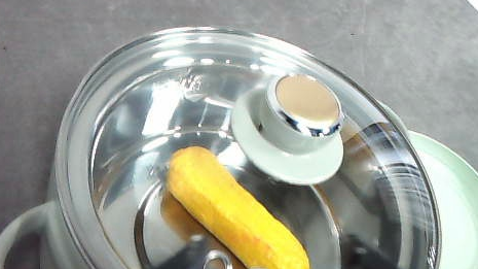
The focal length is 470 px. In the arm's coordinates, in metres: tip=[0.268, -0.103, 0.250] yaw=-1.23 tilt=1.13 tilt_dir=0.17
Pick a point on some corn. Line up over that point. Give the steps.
Corn: pixel (239, 216)
Going straight down, the gripper lands: below the image
Offset right in the image ~ 0.027 m
Offset up in the image ~ 0.120 m
Image right, in the arm's axes = (cos(yaw), sin(yaw)) = (cos(-1.23), sin(-1.23)) = (0.334, -0.942)
Image up, in the arm's axes = (-sin(yaw), cos(yaw)) = (0.942, 0.334)
Move = offset right * image right + offset up * image up = 0.027 * (0.334, -0.942) + 0.120 * (0.942, 0.334) = (0.122, 0.015) m
New position = tip + move = (0.268, -0.103) + (0.122, 0.015) = (0.390, -0.088) m
Length of the move = sqrt(0.122**2 + 0.015**2) = 0.123 m
Lined up before the move (within 0.02 m)? 0.123 >= 0.02, so no
